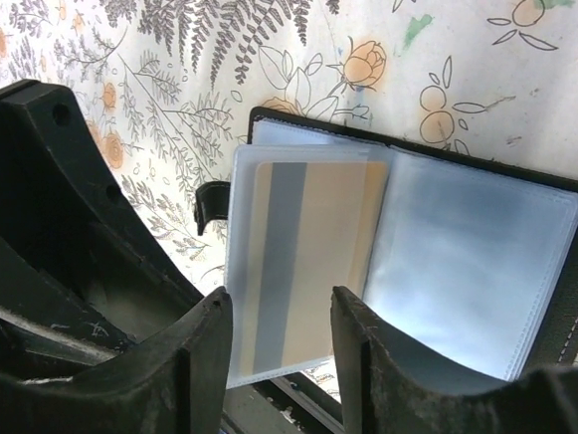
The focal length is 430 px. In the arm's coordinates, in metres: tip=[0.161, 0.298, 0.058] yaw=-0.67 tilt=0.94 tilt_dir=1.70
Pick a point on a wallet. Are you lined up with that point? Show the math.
Wallet: pixel (474, 244)
Where the gripper would land if lowered straight down: (323, 280)
Error right in the picture ~ 0.046 m
Error up in the picture ~ 0.019 m
Picture right, in the arm's axes = (cos(yaw), sin(yaw)) = (cos(-0.67), sin(-0.67)) = (0.784, -0.621)
Picture up, in the arm's axes = (-sin(yaw), cos(yaw)) = (0.621, 0.784)
Move = error right * picture right + error up * picture up = 0.046 * (0.784, -0.621) + 0.019 * (0.621, 0.784) = (0.048, -0.014) m
Target = tip + move = (0.161, 0.298) + (0.048, -0.014) = (0.209, 0.284) m
Length of the move = sqrt(0.048**2 + (-0.014)**2) = 0.050 m
Lined up (within 0.02 m)? 0.050 >= 0.02, so no
